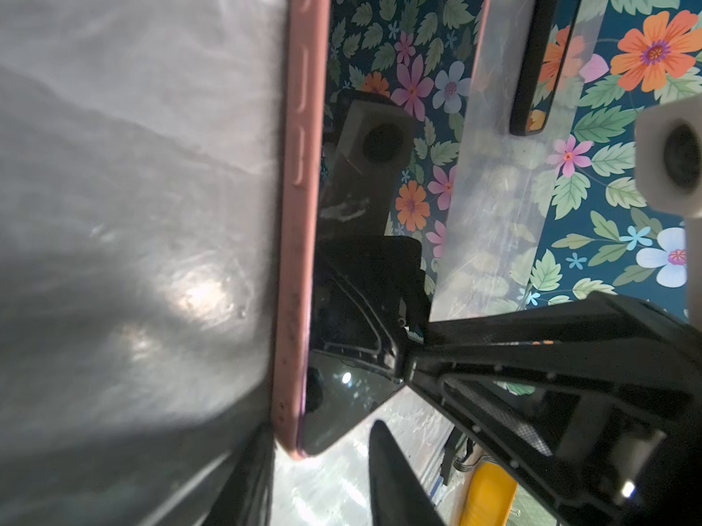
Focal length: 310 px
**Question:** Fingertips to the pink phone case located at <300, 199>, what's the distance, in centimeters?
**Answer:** 6.9

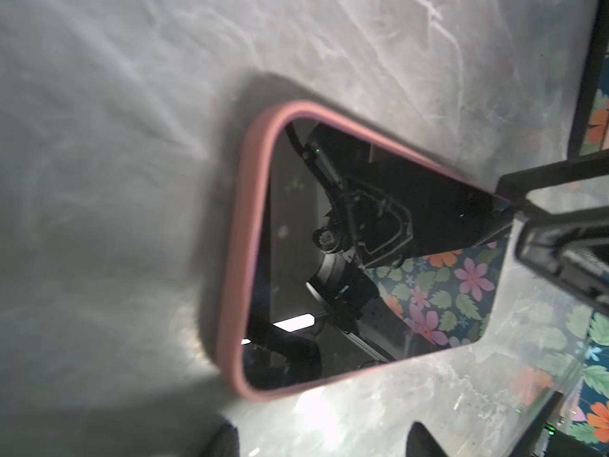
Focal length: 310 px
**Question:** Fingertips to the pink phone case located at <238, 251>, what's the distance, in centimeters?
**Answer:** 5.9

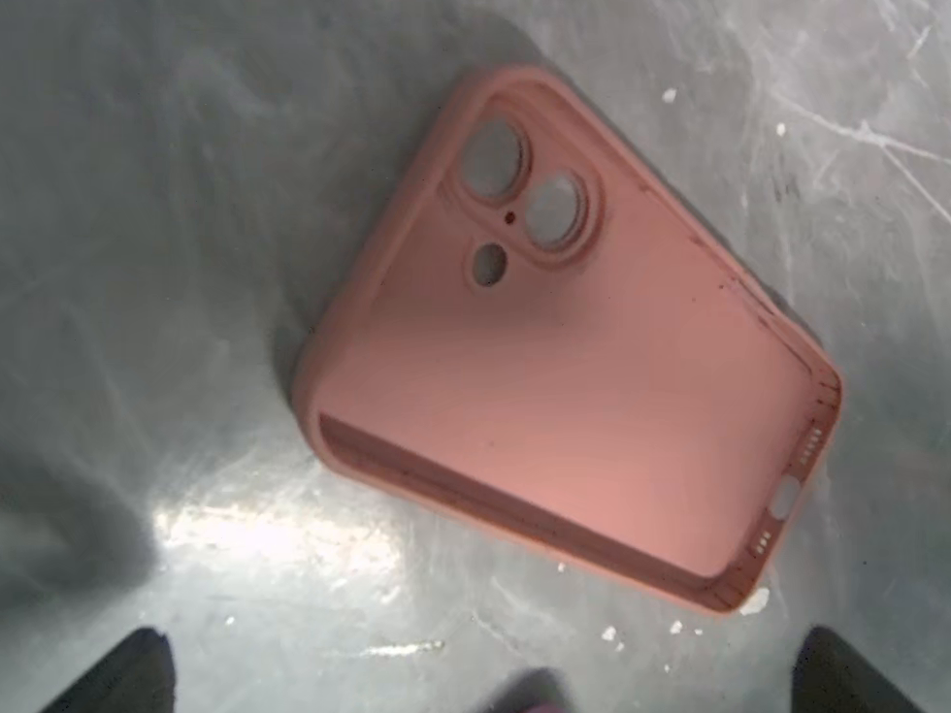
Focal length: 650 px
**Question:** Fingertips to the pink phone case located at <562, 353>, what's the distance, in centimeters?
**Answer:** 6.3

